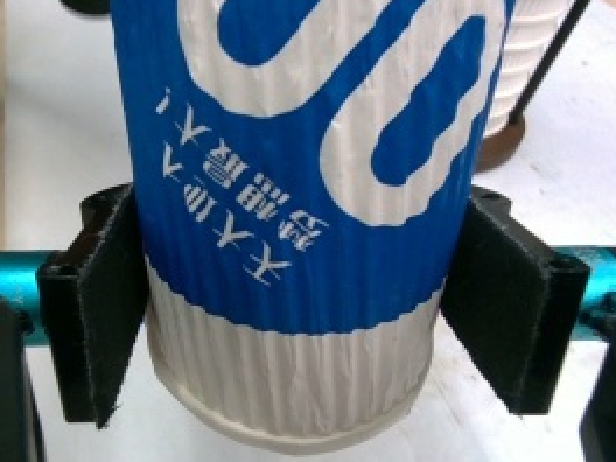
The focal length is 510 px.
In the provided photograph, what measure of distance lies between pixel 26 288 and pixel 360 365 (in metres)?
0.06

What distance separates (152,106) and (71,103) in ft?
0.87

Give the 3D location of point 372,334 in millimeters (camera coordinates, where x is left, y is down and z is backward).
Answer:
(-11, 18, -87)

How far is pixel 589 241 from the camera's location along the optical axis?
0.28 meters

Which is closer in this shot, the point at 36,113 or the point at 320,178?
the point at 320,178

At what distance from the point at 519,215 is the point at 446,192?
22.7 cm

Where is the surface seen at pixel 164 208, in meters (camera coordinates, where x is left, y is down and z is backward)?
(0.023, -0.004, -0.080)

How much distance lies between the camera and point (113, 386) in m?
0.09

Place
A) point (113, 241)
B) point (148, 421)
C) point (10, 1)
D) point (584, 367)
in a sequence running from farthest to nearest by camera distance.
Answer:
point (10, 1) → point (584, 367) → point (148, 421) → point (113, 241)

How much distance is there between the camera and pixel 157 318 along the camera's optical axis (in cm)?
9.6

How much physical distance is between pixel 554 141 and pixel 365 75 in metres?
0.31

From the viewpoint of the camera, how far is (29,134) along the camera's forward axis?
27.8cm

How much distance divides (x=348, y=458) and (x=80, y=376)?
0.14 meters

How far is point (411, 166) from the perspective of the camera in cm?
7.5

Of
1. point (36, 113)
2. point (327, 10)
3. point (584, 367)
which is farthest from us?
point (36, 113)

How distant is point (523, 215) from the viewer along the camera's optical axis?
290 mm

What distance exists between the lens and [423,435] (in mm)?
198

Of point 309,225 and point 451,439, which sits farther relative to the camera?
point 451,439

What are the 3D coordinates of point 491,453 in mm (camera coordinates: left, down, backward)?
(-69, 85, -198)

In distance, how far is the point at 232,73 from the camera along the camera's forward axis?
2.60 inches

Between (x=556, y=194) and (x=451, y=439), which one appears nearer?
(x=451, y=439)

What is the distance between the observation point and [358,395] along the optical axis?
0.09m
